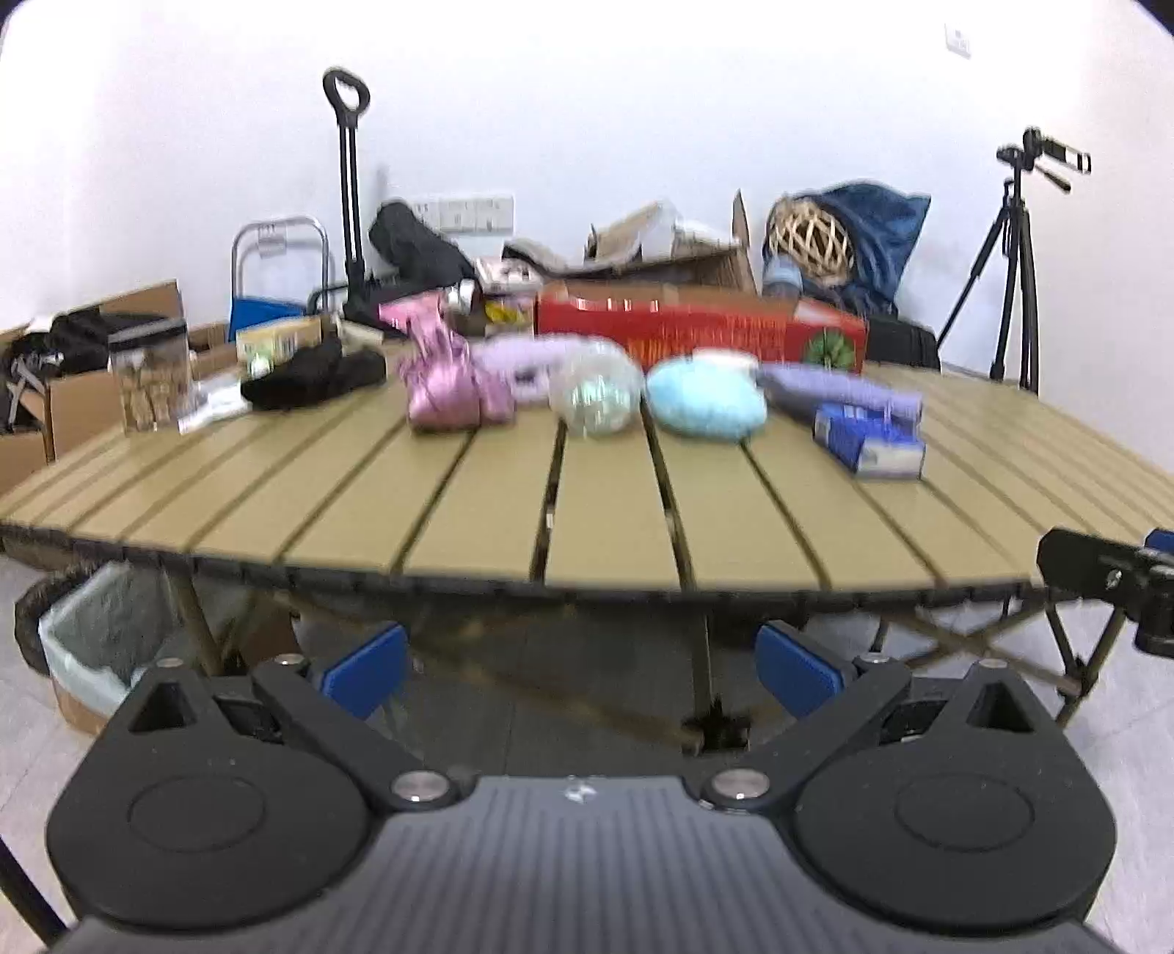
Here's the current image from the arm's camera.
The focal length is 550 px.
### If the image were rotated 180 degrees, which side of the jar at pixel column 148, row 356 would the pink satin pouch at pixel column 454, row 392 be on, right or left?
left

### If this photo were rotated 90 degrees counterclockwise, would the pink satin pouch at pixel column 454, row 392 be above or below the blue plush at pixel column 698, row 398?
below

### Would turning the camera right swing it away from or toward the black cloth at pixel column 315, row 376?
away from

